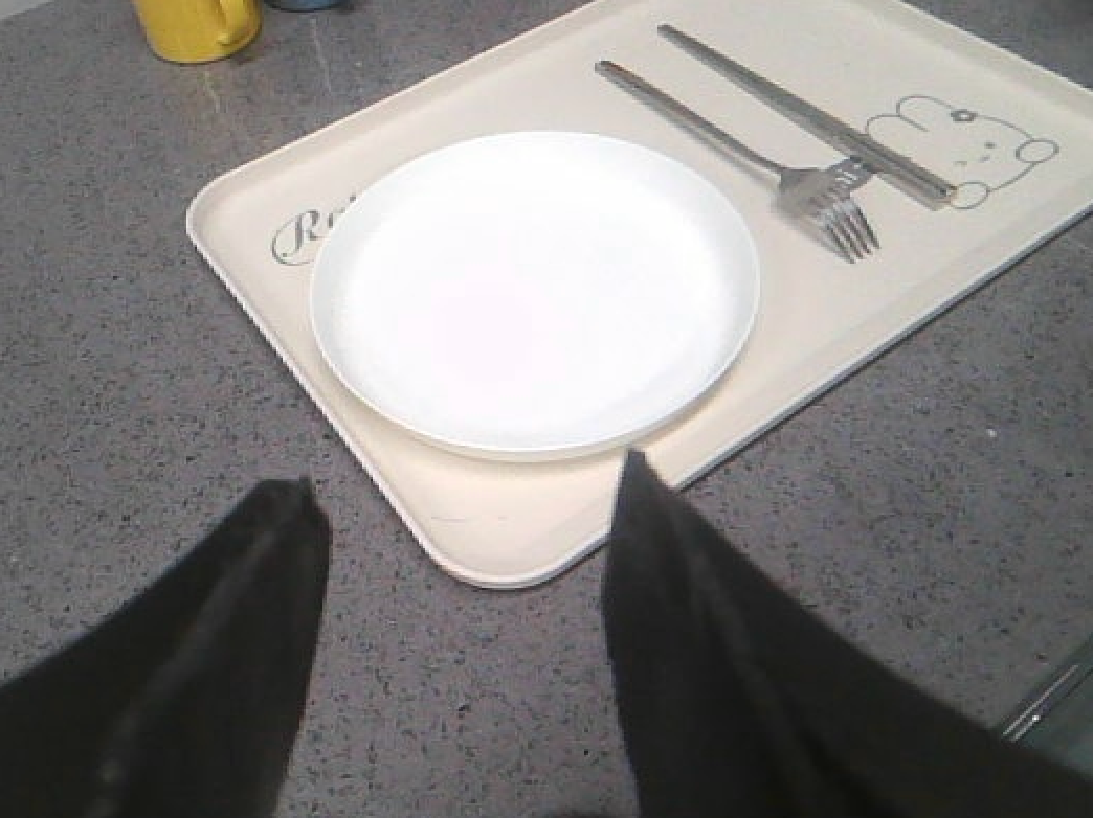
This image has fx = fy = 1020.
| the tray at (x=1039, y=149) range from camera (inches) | 18.4 |
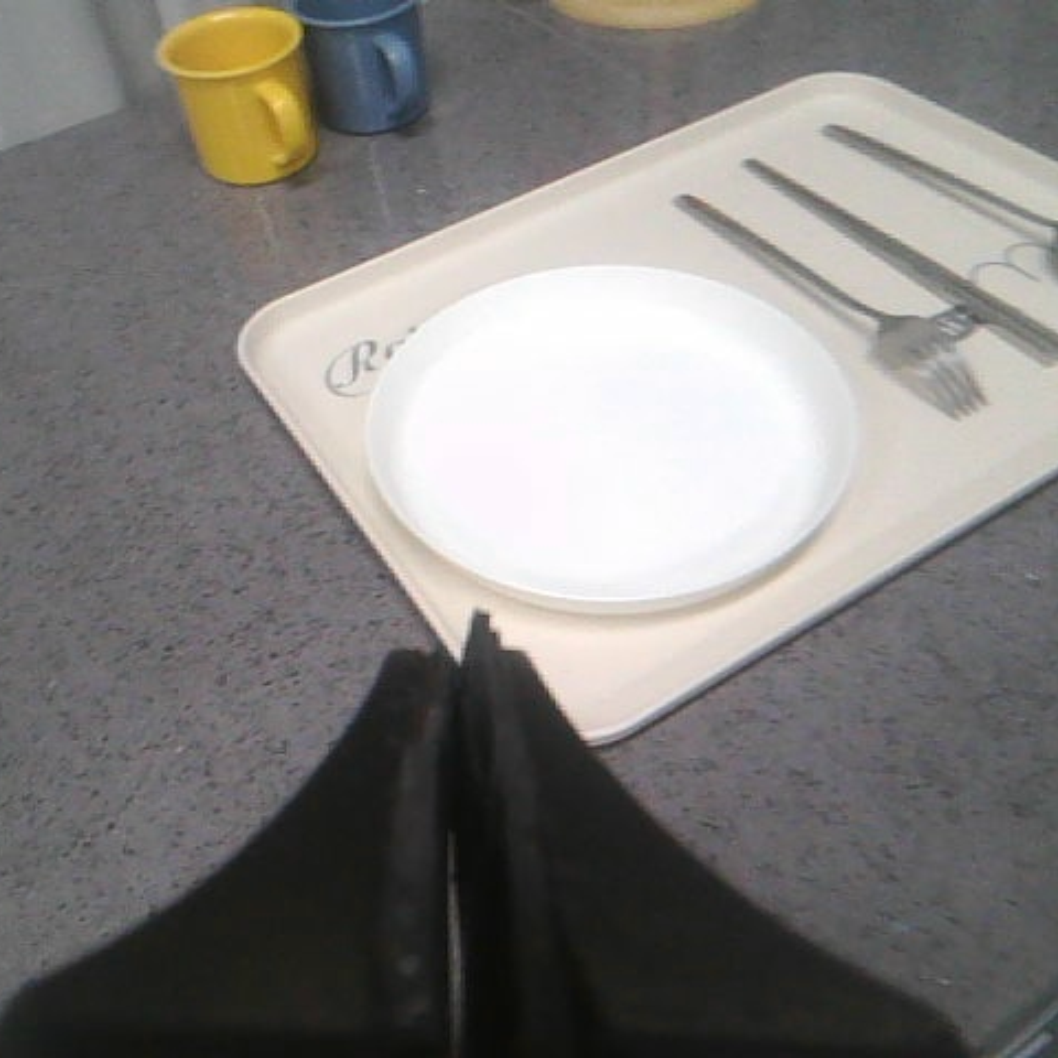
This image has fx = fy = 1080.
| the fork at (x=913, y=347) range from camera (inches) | 17.3 |
